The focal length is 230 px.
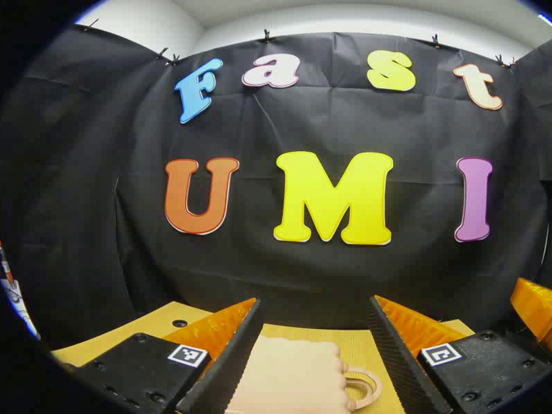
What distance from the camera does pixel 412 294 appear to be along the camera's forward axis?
55.1 centimetres

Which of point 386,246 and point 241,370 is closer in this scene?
point 241,370

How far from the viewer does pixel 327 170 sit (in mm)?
638

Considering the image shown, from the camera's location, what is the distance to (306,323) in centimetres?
63.3

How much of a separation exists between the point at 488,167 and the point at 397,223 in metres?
0.444

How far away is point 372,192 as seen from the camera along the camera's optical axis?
1.956ft

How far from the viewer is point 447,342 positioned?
57 mm

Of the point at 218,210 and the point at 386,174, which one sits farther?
the point at 218,210

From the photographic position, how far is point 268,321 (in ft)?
2.166

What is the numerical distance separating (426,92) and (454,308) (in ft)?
3.049

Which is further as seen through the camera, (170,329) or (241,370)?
(170,329)

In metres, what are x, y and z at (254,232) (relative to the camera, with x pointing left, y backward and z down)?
(0.069, -0.682, 0.090)

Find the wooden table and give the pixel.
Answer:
[363,349]

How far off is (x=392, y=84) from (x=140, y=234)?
3.833ft

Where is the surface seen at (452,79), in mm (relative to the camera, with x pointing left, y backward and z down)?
(-693, -543, -631)

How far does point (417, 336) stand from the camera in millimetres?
70

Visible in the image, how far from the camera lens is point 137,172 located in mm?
777

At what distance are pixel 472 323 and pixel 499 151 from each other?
77.6cm

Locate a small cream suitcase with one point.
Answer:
(294, 387)
